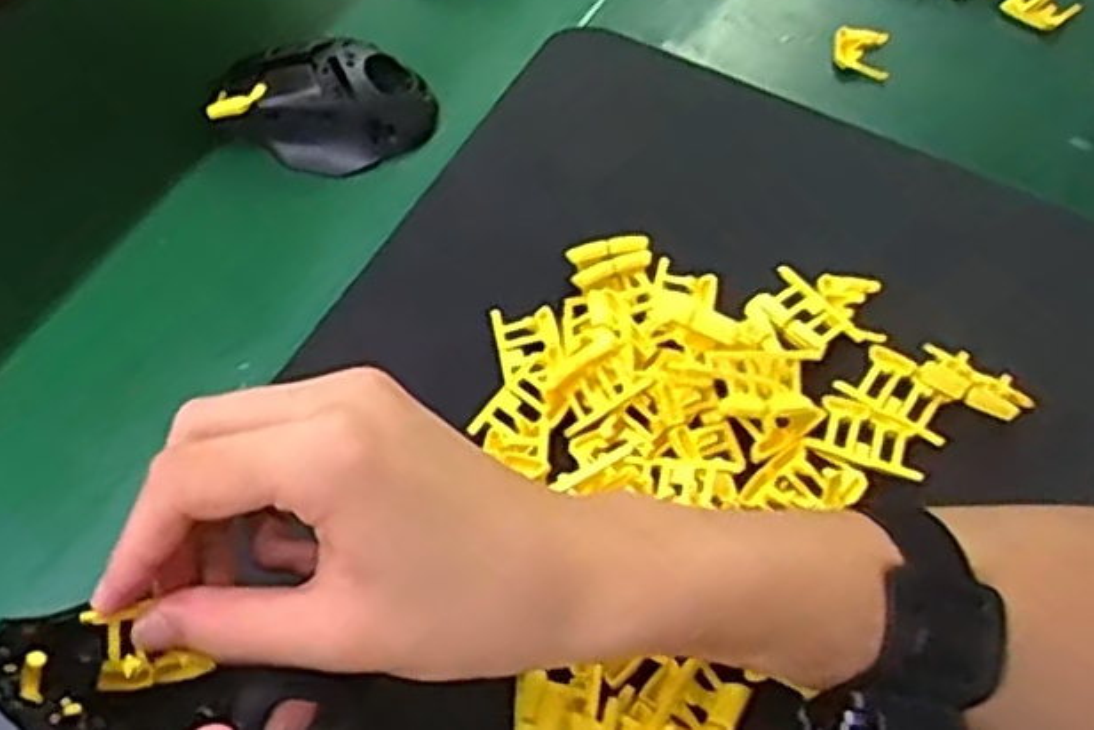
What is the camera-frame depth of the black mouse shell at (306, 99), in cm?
56.2
